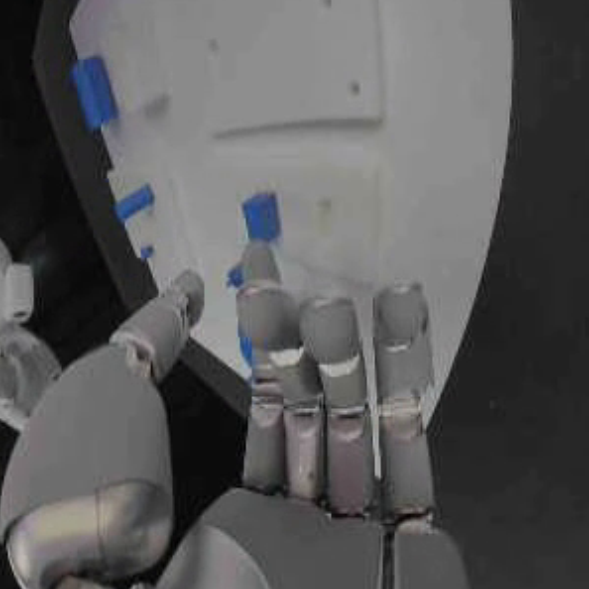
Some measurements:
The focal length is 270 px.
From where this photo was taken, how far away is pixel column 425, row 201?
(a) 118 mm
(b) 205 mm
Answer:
a
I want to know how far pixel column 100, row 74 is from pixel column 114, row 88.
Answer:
19 mm
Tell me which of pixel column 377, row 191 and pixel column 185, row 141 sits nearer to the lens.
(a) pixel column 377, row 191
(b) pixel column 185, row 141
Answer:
a
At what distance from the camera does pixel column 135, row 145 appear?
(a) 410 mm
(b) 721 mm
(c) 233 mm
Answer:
c
